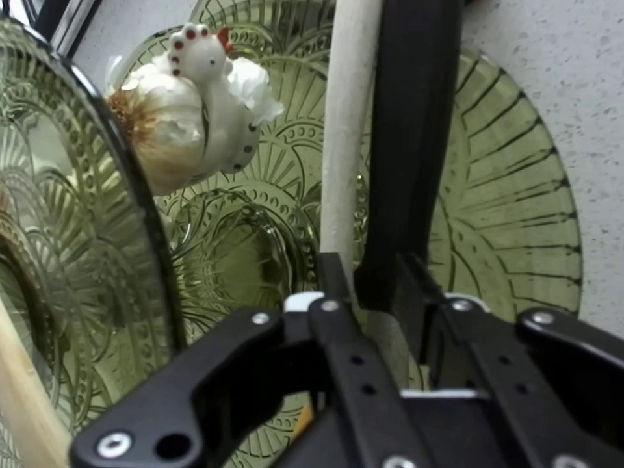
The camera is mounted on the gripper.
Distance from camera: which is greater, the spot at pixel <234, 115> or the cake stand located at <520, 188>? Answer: I think the spot at pixel <234, 115>.
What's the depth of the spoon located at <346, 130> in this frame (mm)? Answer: Looks like 174 mm.
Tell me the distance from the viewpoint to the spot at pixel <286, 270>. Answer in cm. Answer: Estimated at 24.1 cm.
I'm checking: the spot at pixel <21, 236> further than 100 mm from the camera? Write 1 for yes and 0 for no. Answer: 1
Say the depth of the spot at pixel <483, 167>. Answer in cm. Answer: About 18.7 cm.
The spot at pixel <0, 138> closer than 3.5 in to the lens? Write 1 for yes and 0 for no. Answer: 0
